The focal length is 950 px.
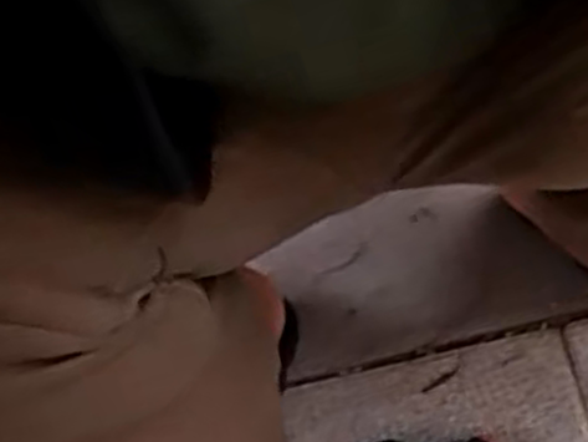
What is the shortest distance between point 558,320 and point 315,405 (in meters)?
0.198

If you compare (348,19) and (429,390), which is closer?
(348,19)

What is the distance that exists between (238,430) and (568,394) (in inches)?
9.76

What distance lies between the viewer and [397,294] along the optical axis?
0.757 m

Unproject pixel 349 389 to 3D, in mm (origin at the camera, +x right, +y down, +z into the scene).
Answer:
(42, 126, 717)

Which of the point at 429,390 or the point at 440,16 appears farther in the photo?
the point at 429,390

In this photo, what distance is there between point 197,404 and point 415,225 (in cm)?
28.3

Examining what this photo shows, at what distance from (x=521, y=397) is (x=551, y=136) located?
0.975ft

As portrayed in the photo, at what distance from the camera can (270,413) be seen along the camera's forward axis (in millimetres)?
609

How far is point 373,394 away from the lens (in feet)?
2.320

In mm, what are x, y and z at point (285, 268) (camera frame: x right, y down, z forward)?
(-6, 37, 763)

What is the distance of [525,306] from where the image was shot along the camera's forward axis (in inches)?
28.86

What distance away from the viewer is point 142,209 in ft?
1.230

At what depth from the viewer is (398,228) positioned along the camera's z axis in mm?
777

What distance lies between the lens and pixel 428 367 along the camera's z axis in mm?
711

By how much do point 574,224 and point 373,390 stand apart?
0.640 feet

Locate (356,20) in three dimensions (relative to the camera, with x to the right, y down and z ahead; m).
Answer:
(0.023, -0.069, 0.344)

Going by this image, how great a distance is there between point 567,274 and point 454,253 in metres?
0.093

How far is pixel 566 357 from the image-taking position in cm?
68.1

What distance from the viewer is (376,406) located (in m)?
0.698
